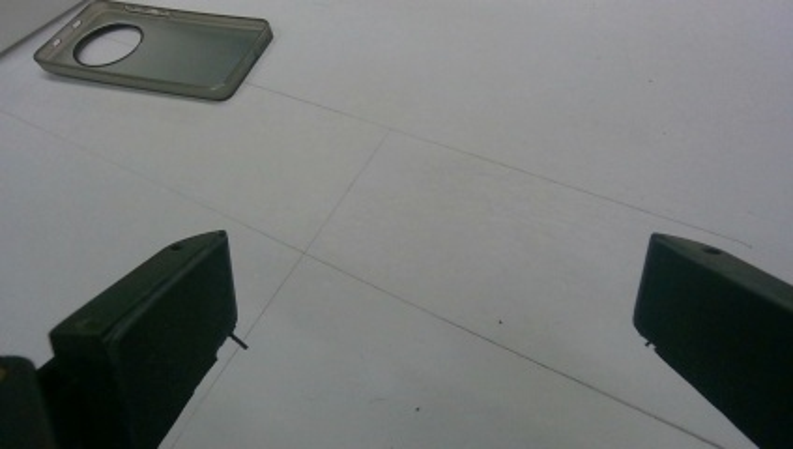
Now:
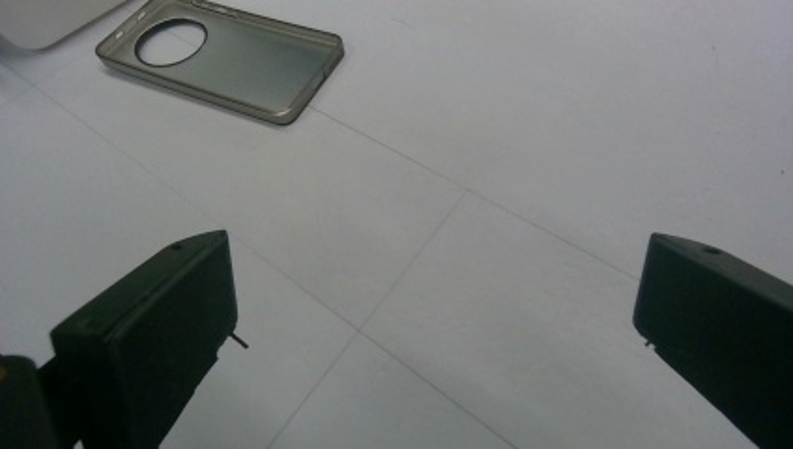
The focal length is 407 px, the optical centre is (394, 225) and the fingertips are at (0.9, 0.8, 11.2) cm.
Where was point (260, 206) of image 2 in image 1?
[206, 168]
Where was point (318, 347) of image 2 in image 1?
[269, 271]
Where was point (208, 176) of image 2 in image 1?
[155, 151]
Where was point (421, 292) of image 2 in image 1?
[357, 214]
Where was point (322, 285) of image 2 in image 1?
[268, 222]
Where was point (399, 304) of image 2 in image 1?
[338, 226]
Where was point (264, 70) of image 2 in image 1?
[199, 57]
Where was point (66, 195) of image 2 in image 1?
[18, 185]
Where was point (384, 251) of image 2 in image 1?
[321, 187]
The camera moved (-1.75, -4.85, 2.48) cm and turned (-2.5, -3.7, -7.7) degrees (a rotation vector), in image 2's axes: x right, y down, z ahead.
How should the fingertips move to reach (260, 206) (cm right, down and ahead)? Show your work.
In image 1: (206, 168)
Lens distortion: small
Without the rotation = (206, 168) rotated by (2.5, 3.7, 7.7) degrees = (246, 129)
Disparity in y = 129 - 206 = -77 px
Pixels from centre = 129 - 225 = -96 px
Depth = (focal length * move down - pixels from centre * move ahead) / disparity = (407 * (-4.85) - (-96) * 2.48) / (-77) = (-1973.95 - (-238.08)) / (-77) = -1735.87 / (-77) = 22.5 cm
Right of the camera = (x - centre x) * depth / focal length = (260 - 394) * 22.5 / 407 = -7.4 cm
Down from the camera = (y - centre y) * depth / focal length = (206 - 225) * 22.5 / 407 = -1.1 cm
From the fingertips = (right, down, depth) - fingertips = (-7.4, -1.1, 22.5) - (0.9, 0.8, 11.2) = (-8.3, -1.9, 11.3) cm
Between the fingers? no
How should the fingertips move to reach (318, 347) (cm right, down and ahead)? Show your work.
In image 1: (269, 271)
Lens distortion: small
Without the rotation = (269, 271) rotated by (2.5, 3.7, 7.7) degrees = (294, 237)
Disparity in y = 237 - 347 = -110 px
Pixels from centre = 237 - 225 = 12 px
Depth = (focal length * move down - pixels from centre * move ahead) / disparity = (407 * (-4.85) - 12 * 2.48) / (-110) = (-1973.95 - 29.76) / (-110) = -2003.71 / (-110) = 18.2 cm
Right of the camera = (x - centre x) * depth / focal length = (318 - 394) * 18.2 / 407 = -3.4 cm
Down from the camera = (y - centre y) * depth / focal length = (347 - 225) * 18.2 / 407 = 5.5 cm
From the fingertips = (right, down, depth) - fingertips = (-3.4, 5.5, 18.2) - (0.9, 0.8, 11.2) = (-4.3, 4.7, 7.0) cm
Between the fingers? no
